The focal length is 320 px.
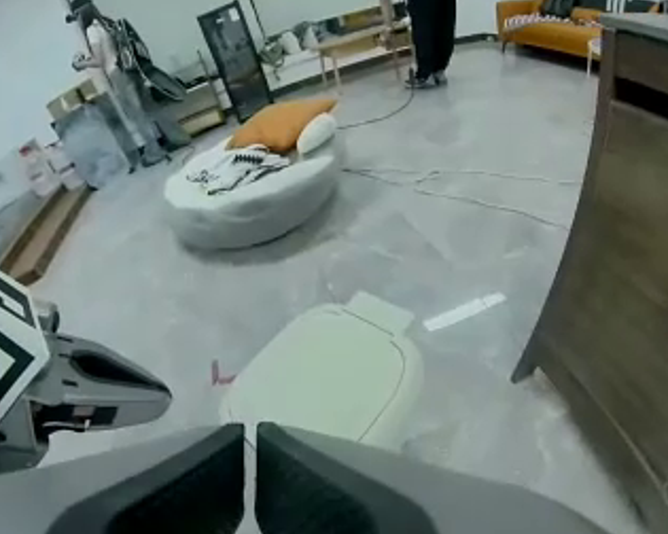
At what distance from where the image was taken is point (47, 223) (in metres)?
2.055

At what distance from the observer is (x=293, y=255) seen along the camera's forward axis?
4.179 ft

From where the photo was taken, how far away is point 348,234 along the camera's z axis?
1308 millimetres

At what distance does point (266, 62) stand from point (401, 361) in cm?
353.3

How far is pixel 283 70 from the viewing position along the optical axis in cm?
311.4

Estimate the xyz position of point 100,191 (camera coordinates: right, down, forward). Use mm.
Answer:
(-2202, -758, 2524)

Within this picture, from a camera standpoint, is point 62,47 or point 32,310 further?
point 62,47

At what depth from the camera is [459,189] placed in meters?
1.390

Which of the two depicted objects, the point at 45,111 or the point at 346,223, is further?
the point at 45,111

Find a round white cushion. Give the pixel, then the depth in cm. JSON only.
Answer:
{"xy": [255, 193], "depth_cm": 118.7}

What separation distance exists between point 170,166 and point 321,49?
173.9 cm

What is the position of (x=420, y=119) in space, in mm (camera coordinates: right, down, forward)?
(587, -943, 2026)

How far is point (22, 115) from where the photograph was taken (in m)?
2.268

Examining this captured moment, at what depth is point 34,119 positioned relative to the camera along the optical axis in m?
2.362

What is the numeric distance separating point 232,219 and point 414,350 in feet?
3.153

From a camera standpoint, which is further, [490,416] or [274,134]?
[274,134]

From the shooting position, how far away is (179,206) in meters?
1.286

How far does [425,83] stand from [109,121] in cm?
284.6
